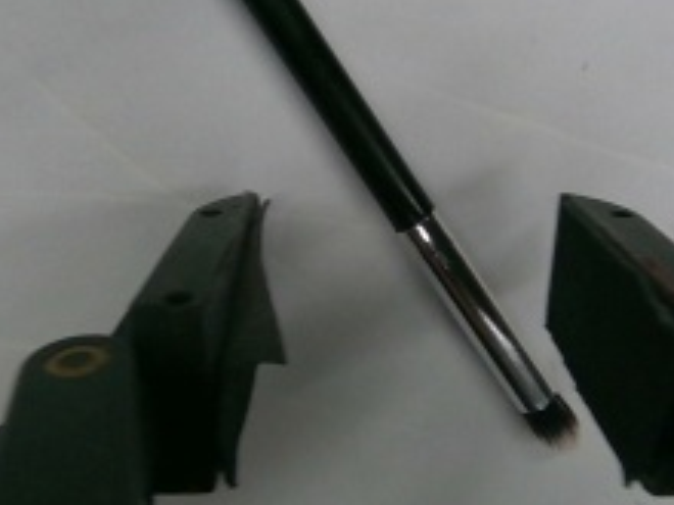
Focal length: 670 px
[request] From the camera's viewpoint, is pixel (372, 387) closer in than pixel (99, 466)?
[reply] No
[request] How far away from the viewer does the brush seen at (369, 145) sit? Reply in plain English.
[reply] The depth of the brush seen at (369, 145) is 10.7 cm.
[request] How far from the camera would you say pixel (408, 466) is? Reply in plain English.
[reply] In this image, the depth of pixel (408, 466) is roughly 12.4 cm.
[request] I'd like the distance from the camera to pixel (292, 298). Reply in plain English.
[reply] Pixel (292, 298) is at a depth of 11.4 cm.
